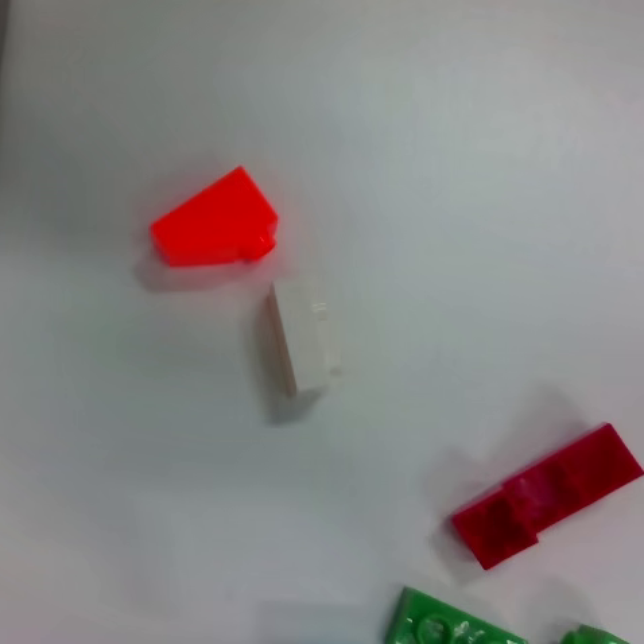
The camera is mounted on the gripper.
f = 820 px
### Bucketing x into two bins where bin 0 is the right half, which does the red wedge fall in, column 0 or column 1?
column 1

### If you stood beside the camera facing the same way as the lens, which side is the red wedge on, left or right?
left

